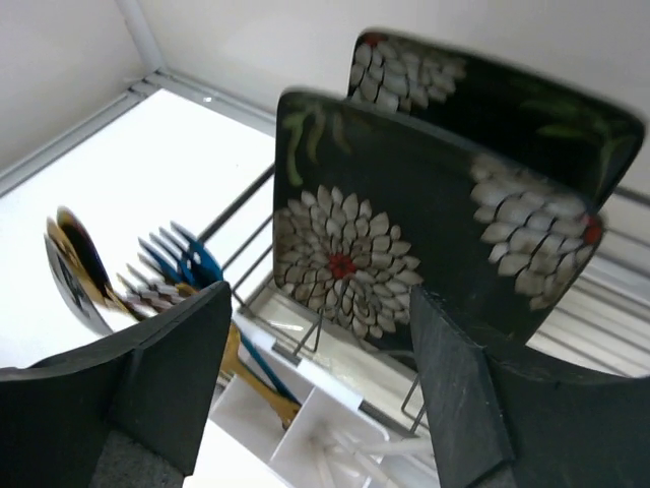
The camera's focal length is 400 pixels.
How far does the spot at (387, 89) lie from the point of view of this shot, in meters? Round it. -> 0.30 meters
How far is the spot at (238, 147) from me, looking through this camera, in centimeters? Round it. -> 55 centimeters
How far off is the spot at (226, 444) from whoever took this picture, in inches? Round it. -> 13 inches
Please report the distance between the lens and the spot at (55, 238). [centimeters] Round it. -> 19 centimeters
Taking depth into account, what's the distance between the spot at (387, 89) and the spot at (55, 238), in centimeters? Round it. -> 23 centimeters
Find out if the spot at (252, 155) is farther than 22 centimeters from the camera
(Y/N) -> Y
